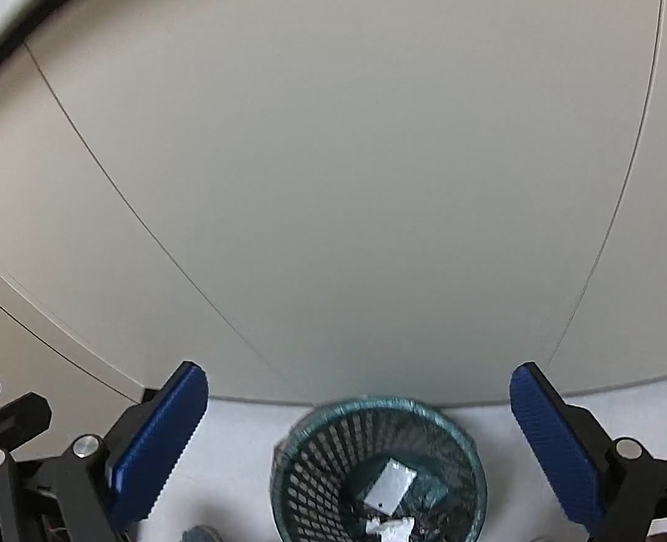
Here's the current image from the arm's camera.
<question>Tell me the distance from the camera to the spot at pixel <383, 273>.</question>
<answer>It's about 12.7 in away.</answer>
<question>At which pixel can you see the flat white card, and how far away, in inches? Not visible? Then just say "skip".</question>
<answer><391, 484>, 24.5 in</answer>
